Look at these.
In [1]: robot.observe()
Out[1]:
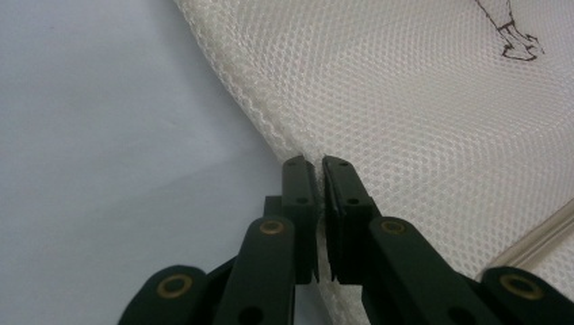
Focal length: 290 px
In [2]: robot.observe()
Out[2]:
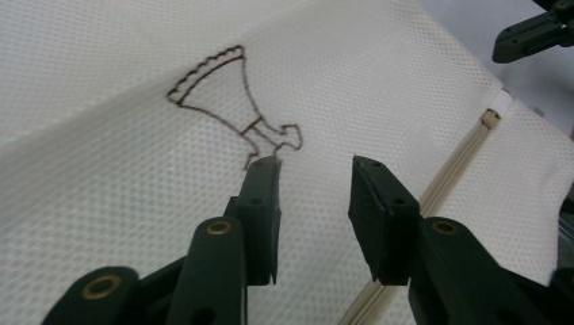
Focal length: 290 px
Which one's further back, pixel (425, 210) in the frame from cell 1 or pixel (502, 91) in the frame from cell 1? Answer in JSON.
{"estimate": "pixel (502, 91) in the frame from cell 1"}
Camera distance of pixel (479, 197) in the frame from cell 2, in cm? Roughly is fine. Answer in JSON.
{"estimate_cm": 19}
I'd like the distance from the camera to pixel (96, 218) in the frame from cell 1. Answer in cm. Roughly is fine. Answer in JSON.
{"estimate_cm": 11}
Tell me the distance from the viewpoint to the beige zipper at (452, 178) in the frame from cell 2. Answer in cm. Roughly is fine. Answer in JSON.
{"estimate_cm": 19}
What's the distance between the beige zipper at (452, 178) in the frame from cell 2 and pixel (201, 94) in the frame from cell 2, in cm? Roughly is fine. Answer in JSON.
{"estimate_cm": 17}
